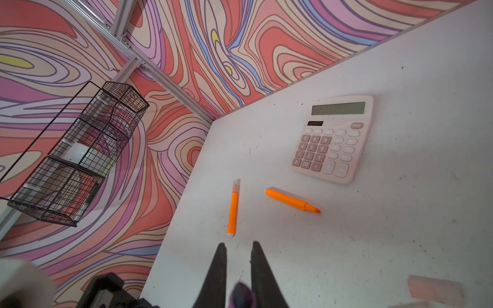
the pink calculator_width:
11.8 cm
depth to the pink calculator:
32.0 cm
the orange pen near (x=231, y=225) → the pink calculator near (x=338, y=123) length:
29.8 cm
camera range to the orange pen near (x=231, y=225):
39.9 cm
